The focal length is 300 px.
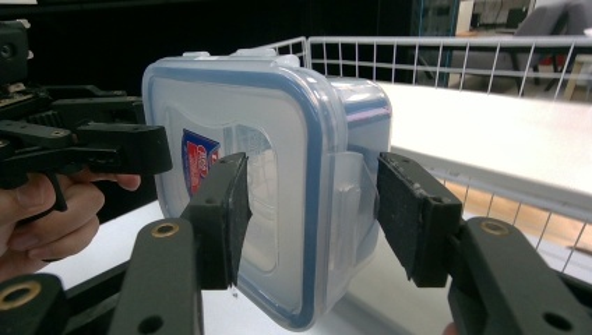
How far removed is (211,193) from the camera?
74 millimetres

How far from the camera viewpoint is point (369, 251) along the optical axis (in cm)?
12.5

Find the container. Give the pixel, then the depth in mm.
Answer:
(279, 175), 98 mm

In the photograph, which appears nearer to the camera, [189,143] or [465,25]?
[189,143]

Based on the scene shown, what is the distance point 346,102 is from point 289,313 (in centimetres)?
8.3

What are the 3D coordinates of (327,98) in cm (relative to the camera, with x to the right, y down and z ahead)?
(0.9, -1.9, 8.4)

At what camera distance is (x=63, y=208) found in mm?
177

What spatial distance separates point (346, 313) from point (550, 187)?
233 millimetres

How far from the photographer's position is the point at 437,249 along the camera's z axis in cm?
7.4

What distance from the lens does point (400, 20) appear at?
1.287 meters

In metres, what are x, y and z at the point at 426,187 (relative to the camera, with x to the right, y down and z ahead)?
(0.034, 0.005, 0.078)

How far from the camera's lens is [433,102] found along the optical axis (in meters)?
0.305

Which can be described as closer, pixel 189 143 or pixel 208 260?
pixel 208 260

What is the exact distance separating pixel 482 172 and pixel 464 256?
0.133 meters

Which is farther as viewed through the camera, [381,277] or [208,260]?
[381,277]

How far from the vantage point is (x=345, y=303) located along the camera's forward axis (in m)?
0.332

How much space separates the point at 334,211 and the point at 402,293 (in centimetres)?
27.8

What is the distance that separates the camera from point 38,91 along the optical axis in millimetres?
183
